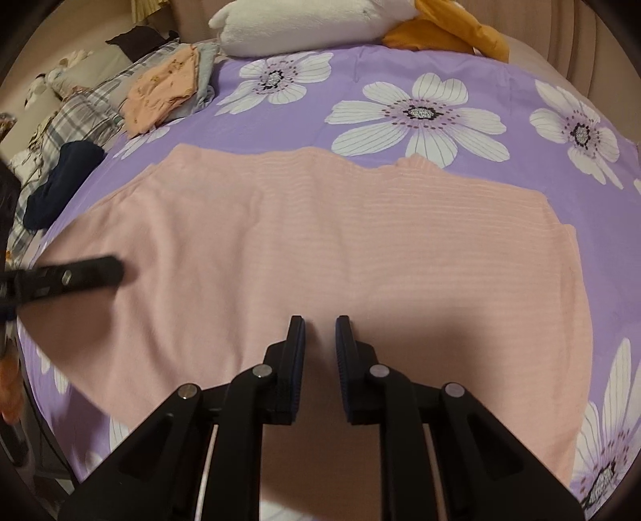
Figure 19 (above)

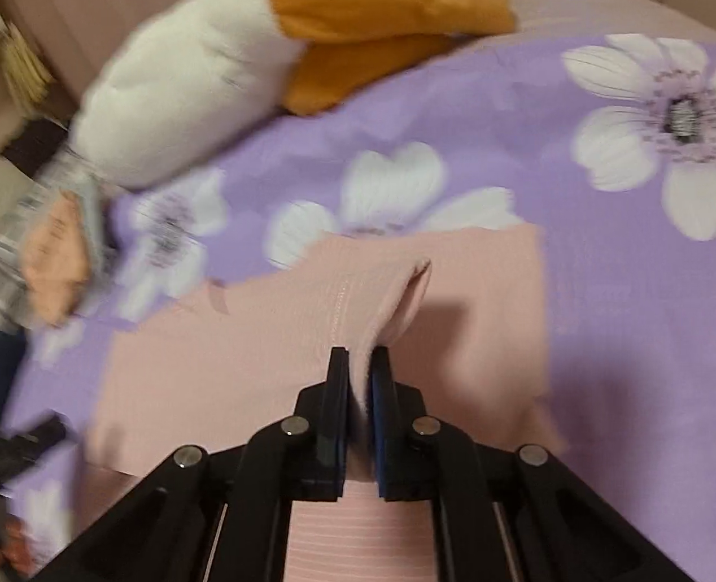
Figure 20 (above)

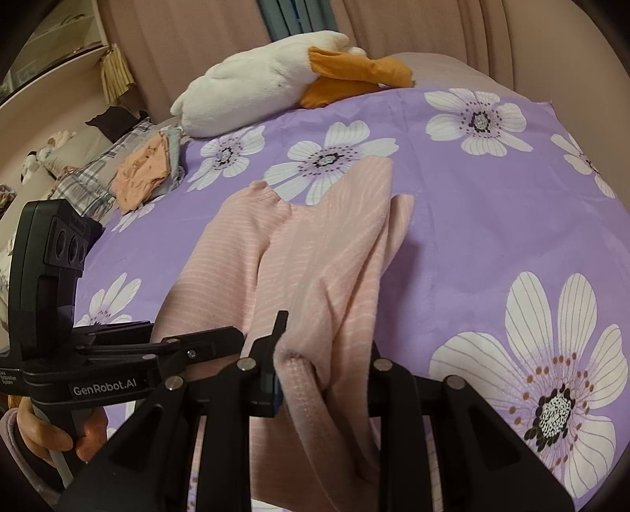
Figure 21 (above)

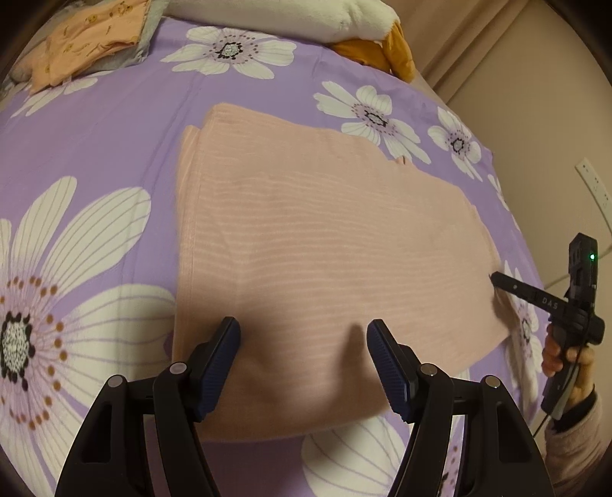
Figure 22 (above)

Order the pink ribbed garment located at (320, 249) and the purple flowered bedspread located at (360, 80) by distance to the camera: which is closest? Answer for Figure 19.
The pink ribbed garment
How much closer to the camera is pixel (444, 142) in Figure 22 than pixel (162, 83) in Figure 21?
560 mm
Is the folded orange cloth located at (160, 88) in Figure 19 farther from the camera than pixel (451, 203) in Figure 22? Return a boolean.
True
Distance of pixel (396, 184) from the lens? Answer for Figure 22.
~226 mm
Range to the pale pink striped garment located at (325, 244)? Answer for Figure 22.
~151 mm
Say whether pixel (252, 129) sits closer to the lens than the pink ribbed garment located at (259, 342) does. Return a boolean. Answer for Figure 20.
False
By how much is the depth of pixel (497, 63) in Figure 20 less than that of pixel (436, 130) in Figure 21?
164 mm
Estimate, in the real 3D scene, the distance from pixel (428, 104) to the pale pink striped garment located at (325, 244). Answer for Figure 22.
~530 mm
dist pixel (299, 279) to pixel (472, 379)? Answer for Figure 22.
~199 mm
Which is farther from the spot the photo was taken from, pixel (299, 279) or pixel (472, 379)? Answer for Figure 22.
Pixel (472, 379)
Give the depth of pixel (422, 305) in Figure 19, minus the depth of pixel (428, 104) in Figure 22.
-293 mm
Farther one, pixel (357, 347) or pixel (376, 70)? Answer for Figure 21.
Pixel (376, 70)
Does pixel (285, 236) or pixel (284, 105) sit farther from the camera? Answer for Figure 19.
Pixel (284, 105)
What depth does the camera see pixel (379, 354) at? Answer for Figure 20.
~115 mm
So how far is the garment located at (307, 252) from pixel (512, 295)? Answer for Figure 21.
~178 mm
